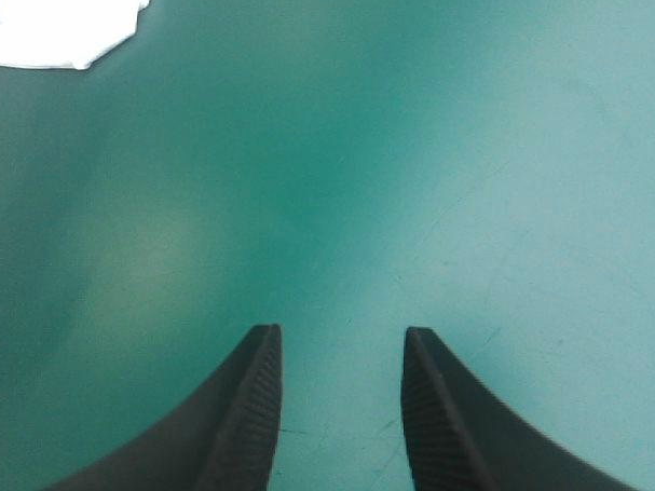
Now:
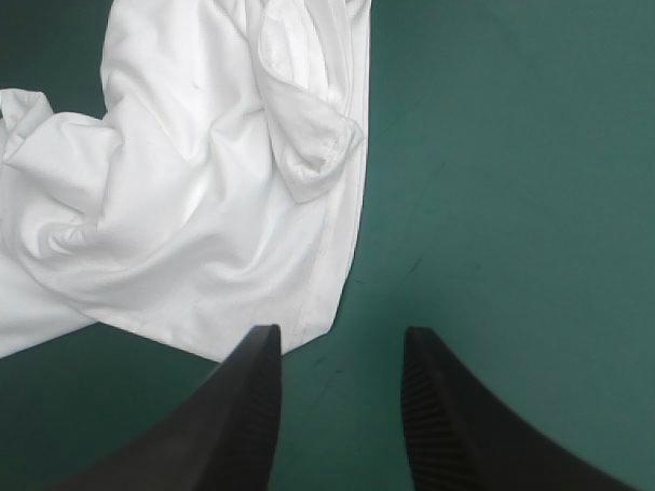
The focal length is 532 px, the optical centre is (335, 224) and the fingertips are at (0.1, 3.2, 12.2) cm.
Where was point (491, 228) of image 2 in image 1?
[576, 302]
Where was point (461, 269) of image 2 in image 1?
[542, 342]
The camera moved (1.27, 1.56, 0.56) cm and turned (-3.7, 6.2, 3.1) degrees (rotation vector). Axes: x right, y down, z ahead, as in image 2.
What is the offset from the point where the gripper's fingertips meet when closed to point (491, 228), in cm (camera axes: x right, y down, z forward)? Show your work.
Match in image 1: (576, 302)
Lens distortion: small
Corrected for the turn = (576, 302) rotated by (3.7, -6.2, -3.1) degrees = (511, 254)
Disparity in y = 254 − 228 = 26 px
Pixels from centre = 254 − 224 = 30 px
Depth = (focal length × move down − pixels from centre × move ahead) / disparity = (532 × 1.56 − 30 × 0.56) / 26 = (829.92 − 16.8) / 26 = 813.12 / 26 = 31.3 cm
Right of the camera = (x − centre x) × depth / focal length = (491 − 335) × 31.3 / 532 = 9.2 cm
Down from the camera = (y − centre y) × depth / focal length = (228 − 224) × 31.3 / 532 = 0.2 cm
From the fingertips = (right, down, depth) − fingertips = (9.2, 0.2, 31.3) − (0.1, 3.2, 12.2) = (9.1, -3.0, 19.1) cm
Between the fingers? no
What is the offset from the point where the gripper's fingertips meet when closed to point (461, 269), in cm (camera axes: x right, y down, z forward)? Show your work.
Match in image 1: (542, 342)
Lens distortion: small
Corrected for the turn = (542, 342) rotated by (3.7, -6.2, -3.1) degrees = (481, 294)
Disparity in y = 294 − 269 = 25 px
Pixels from centre = 294 − 224 = 70 px
Depth = (focal length × move down − pixels from centre × move ahead) / disparity = (532 × 1.56 − 70 × 0.56) / 25 = (829.92 − 39.2) / 25 = 790.72 / 25 = 31.6 cm
Right of the camera = (x − centre x) × depth / focal length = (461 − 335) × 31.6 / 532 = 7.5 cm
Down from the camera = (y − centre y) × depth / focal length = (269 − 224) × 31.6 / 532 = 2.7 cm
From the fingertips = (right, down, depth) − fingertips = (7.5, 2.7, 31.6) − (0.1, 3.2, 12.2) = (7.4, -0.5, 19.4) cm
Between the fingers? no
